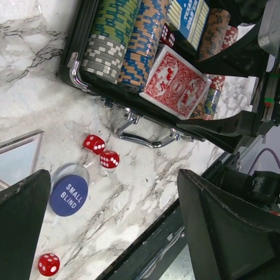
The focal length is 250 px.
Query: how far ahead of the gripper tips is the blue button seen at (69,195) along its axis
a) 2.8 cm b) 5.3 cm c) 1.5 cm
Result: b
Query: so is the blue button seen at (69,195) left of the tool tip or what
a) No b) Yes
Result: b
